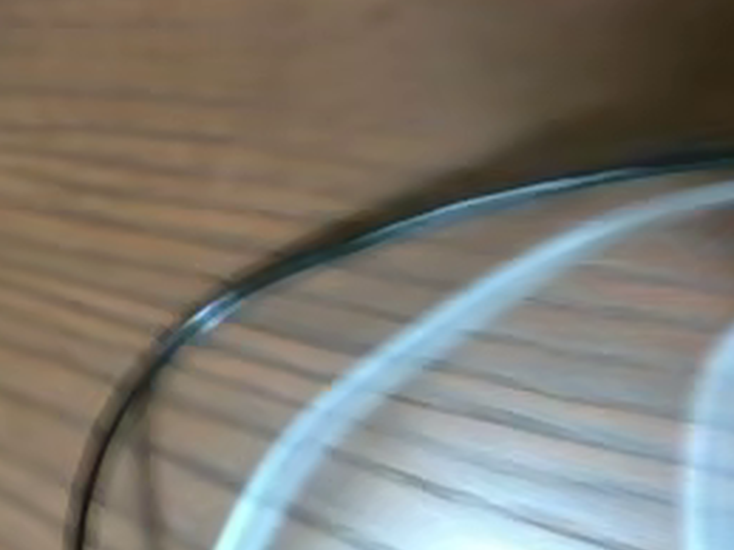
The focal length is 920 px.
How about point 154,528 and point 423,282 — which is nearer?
point 423,282

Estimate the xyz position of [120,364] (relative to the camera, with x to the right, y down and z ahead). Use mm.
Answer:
(-52, 19, 190)

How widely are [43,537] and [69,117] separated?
0.322ft

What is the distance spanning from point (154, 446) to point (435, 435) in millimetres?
61

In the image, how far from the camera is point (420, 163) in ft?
0.52

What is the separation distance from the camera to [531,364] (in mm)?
156

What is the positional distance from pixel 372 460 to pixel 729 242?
0.07m

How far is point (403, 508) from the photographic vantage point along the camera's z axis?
16.8 cm

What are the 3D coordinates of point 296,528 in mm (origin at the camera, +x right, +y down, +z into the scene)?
(-14, 49, 177)

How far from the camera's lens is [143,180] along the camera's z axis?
182 mm

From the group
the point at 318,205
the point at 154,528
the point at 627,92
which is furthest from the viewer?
the point at 154,528

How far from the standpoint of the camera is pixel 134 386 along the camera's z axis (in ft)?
0.62

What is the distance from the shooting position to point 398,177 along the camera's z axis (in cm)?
16.1

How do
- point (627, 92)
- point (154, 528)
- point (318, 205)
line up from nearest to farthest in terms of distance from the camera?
point (627, 92)
point (318, 205)
point (154, 528)

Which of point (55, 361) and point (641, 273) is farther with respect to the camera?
point (55, 361)

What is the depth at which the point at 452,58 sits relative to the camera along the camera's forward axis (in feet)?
0.51

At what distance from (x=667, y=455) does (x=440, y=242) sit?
0.05m

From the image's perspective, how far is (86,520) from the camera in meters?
0.20

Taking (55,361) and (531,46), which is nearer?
(531,46)

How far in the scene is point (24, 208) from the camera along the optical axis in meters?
0.20

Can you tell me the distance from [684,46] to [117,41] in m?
0.10

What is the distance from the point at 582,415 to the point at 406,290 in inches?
1.34

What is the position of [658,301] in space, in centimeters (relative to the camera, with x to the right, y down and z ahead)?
(4.1, 0.4, 14.8)
